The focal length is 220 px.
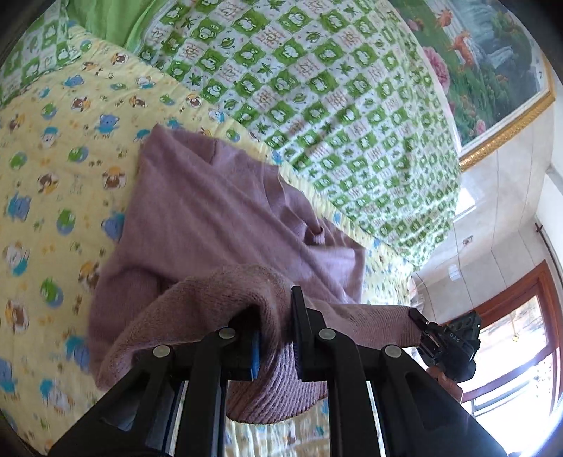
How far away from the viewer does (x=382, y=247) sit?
0.704m

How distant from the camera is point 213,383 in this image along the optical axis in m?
0.053

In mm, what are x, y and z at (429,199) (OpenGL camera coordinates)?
(493, 125, -573)

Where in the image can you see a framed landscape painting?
[492, 63]

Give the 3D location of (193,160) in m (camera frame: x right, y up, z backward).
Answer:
(-0.107, 0.101, -0.255)

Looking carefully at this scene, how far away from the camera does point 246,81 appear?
0.312 meters

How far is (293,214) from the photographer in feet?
1.159

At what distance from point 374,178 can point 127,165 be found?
1.716ft

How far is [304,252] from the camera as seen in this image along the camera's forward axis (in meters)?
0.339

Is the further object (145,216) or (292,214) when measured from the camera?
(292,214)

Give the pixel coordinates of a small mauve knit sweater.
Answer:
[218,218]

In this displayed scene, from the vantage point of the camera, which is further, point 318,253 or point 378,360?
point 318,253

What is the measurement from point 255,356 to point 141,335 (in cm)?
6.3

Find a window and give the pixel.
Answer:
(520, 352)

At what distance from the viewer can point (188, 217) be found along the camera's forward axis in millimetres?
241

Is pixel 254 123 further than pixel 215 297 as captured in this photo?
Yes

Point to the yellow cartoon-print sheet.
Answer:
[52, 176]

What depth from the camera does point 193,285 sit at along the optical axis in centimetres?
10.5

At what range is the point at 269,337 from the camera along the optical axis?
9.0cm

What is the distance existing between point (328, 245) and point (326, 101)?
281mm
